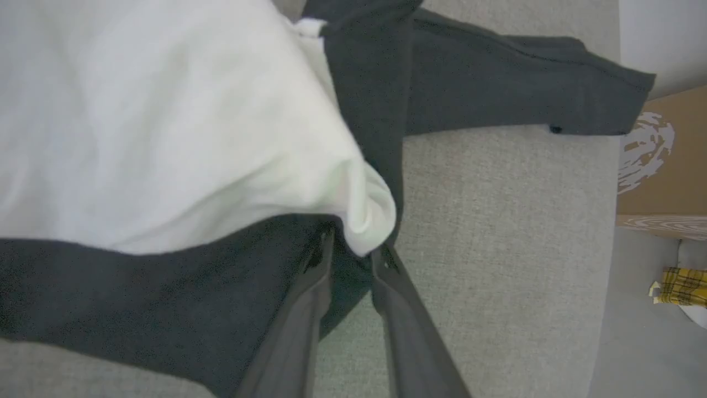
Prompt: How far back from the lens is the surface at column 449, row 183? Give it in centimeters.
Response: around 13.1 cm

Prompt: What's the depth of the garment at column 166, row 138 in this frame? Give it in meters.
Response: around 0.061 m

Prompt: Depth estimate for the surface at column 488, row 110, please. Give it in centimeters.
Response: around 13.2 cm

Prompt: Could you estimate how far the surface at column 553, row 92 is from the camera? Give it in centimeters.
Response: around 14.1 cm

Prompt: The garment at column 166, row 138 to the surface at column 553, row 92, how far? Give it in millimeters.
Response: around 175 mm

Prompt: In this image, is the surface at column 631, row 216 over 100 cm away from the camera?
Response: no

